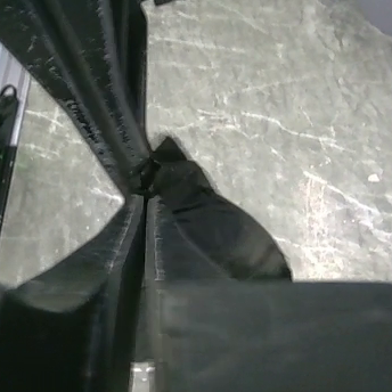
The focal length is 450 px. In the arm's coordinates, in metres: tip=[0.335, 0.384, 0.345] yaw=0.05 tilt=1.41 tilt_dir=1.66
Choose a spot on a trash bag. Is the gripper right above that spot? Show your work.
Trash bag: at (228, 230)
Where the gripper would land: (244, 340)
Gap right in the picture: about 0.025 m, ignoring height (the point only appears left of the landing spot because of the viewpoint)
Gap up in the picture: about -0.004 m
Picture right, in the arm's axes = (cos(yaw), sin(yaw)) = (cos(0.05), sin(0.05)) = (0.999, 0.050)
Picture up, in the arm's axes = (-sin(yaw), cos(yaw)) = (-0.050, 0.999)
Move = gap right * picture right + gap up * picture up = 0.025 * (0.999, 0.050) + (-0.004) * (-0.050, 0.999) = (0.025, -0.003) m
Goal = tip + move = (0.335, 0.384) + (0.025, -0.003) = (0.360, 0.381) m
Distance to move = sqrt(0.025^2 + (-0.003)^2) = 0.025 m
Lined up (within 0.02 m)? 0.025 >= 0.02, so no
